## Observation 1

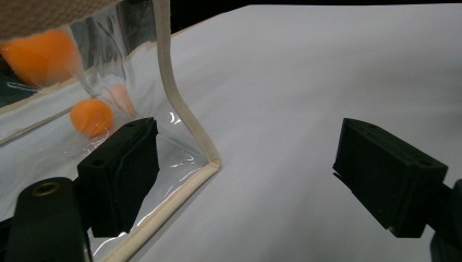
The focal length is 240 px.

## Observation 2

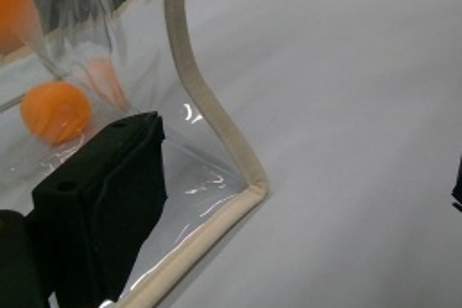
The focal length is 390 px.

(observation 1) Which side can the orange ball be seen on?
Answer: left
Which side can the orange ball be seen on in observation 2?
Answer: left
